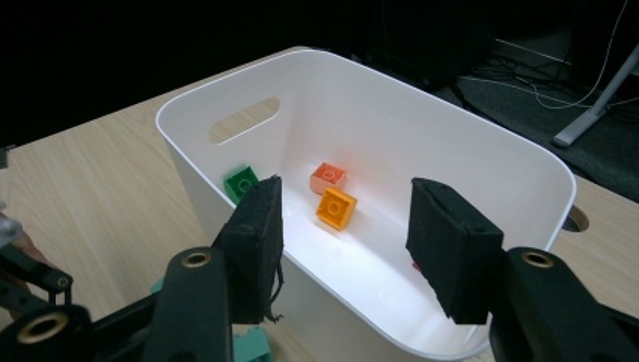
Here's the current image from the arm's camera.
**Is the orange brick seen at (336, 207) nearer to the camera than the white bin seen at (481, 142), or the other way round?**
white bin

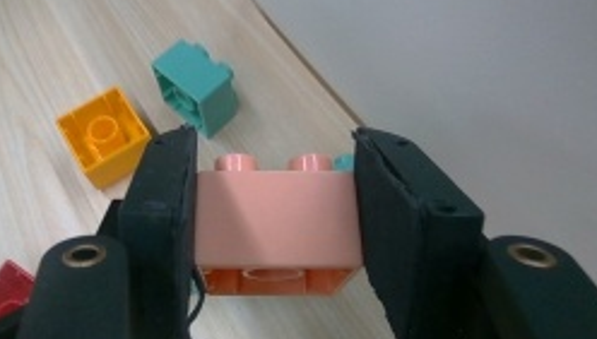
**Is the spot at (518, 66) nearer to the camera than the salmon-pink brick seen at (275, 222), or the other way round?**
salmon-pink brick seen at (275, 222)

